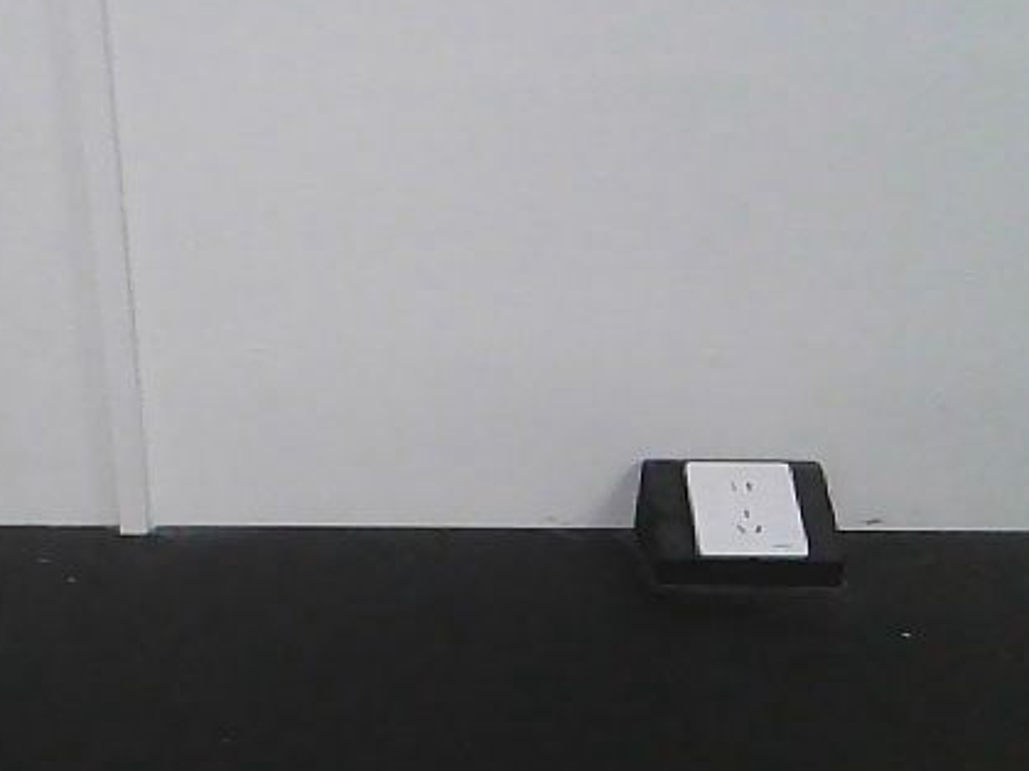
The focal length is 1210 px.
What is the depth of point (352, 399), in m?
1.01
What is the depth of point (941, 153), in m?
0.92
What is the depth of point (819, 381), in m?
1.00
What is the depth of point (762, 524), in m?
0.97
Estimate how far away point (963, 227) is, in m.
0.94
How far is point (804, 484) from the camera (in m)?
1.00
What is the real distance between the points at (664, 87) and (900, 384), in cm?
32.6
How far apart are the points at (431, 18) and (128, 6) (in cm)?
22.0
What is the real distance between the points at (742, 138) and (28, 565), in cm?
65.8
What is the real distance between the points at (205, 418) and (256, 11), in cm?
32.8
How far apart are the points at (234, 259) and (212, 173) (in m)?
0.07
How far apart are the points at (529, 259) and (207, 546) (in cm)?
36.2
